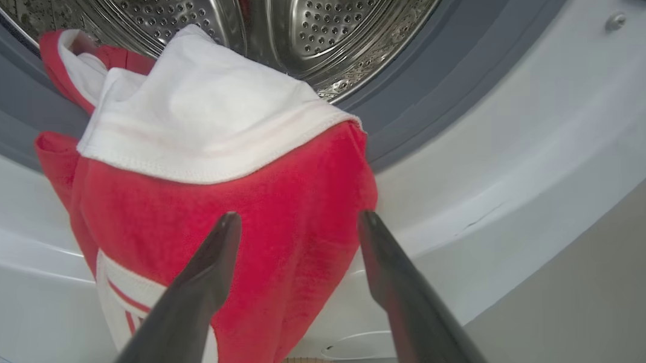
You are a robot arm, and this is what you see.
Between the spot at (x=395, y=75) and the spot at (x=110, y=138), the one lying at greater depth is the spot at (x=395, y=75).
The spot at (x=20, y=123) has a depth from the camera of 14.7 centimeters.
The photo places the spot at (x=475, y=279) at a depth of 26.3 centimeters.
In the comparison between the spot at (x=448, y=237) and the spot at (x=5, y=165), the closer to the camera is the spot at (x=5, y=165).
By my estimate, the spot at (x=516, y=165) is 18.1 centimeters from the camera.
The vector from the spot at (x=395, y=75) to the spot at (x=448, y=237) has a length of 11.4 centimeters.
